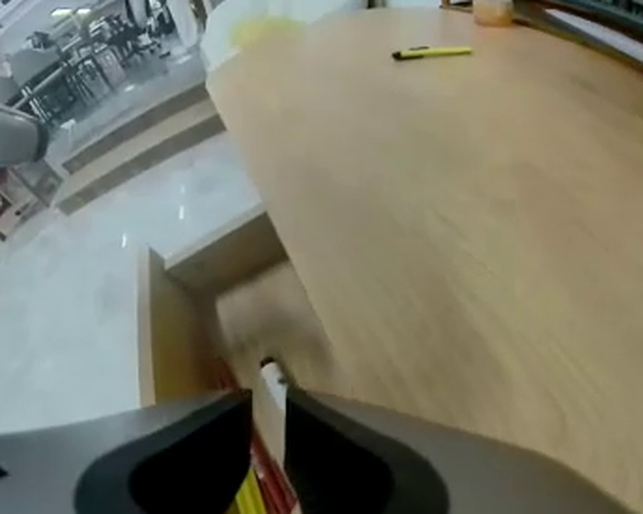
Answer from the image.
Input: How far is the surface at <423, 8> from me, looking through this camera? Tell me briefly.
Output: Approximately 19.2 inches.
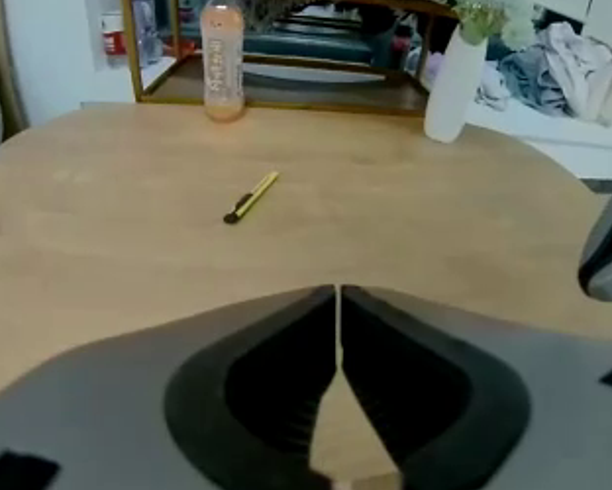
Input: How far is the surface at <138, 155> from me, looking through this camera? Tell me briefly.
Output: Approximately 14.9 inches.
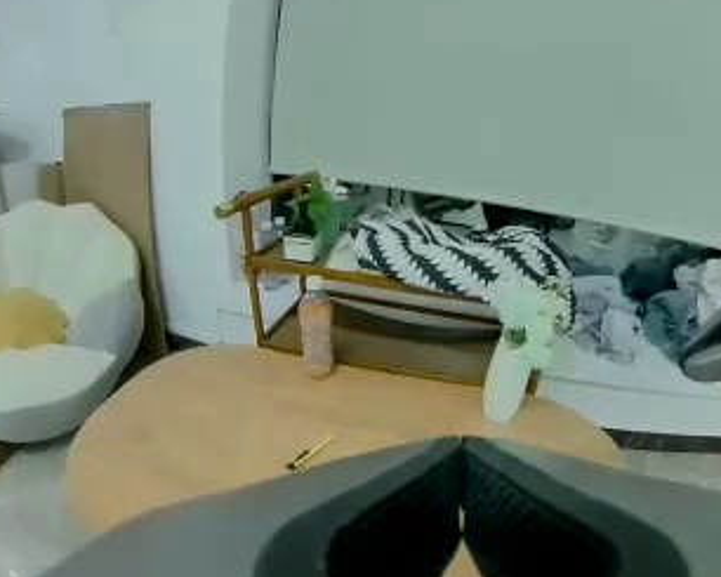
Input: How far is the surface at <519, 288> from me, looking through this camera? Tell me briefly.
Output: Approximately 21.7 inches.
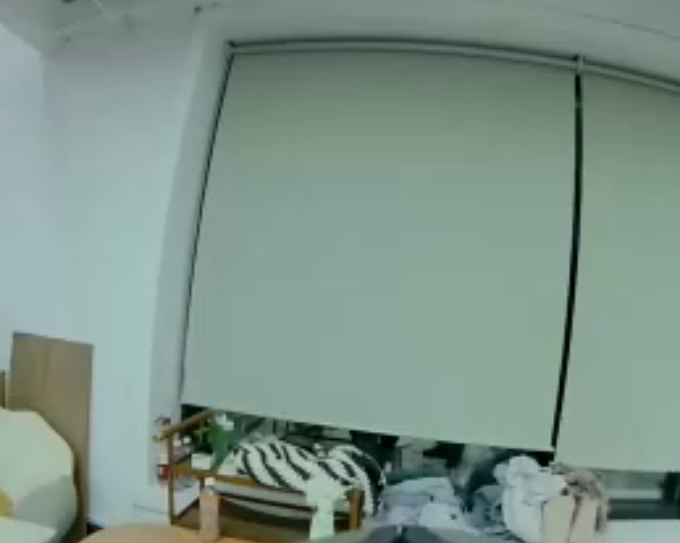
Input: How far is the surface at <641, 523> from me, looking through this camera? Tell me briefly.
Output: Approximately 53.9 inches.
